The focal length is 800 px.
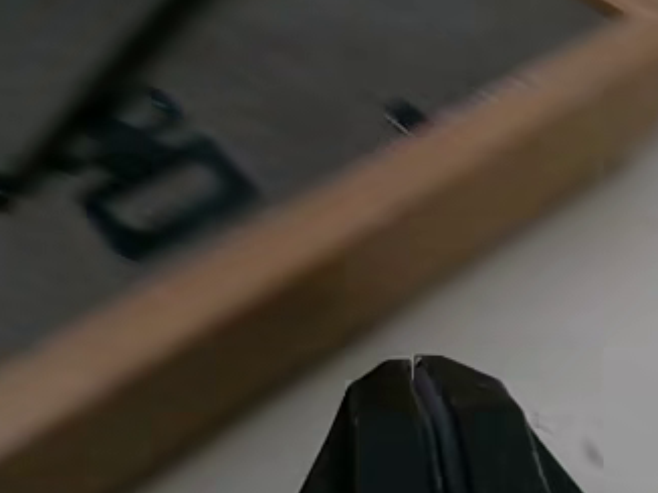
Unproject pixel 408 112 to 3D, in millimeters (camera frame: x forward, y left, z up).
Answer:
(122, -12, 20)

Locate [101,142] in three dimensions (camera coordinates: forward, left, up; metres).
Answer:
(0.123, 0.035, 0.016)

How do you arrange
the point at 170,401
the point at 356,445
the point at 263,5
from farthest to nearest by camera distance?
the point at 263,5 > the point at 170,401 > the point at 356,445

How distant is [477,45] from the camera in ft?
0.436

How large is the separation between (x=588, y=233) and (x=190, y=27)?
76mm

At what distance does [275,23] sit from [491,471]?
97mm

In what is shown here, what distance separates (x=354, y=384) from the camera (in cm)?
8.7

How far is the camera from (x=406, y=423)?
75 millimetres

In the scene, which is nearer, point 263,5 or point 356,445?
point 356,445

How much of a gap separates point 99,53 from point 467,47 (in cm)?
6.1

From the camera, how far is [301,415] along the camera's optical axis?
0.359 feet

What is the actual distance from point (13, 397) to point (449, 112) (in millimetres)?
74

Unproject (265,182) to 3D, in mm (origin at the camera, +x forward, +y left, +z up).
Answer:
(115, 9, 9)

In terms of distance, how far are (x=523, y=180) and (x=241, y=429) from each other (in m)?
0.057

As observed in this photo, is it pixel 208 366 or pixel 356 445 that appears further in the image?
pixel 208 366

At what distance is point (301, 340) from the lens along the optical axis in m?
0.109

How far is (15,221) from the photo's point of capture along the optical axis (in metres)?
0.113

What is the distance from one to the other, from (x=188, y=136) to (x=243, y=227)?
0.022 meters

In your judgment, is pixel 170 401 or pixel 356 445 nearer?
pixel 356 445

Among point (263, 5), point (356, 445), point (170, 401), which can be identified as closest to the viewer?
point (356, 445)

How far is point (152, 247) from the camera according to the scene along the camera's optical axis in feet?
0.357

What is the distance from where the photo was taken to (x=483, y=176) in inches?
4.57

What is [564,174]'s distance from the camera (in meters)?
0.130
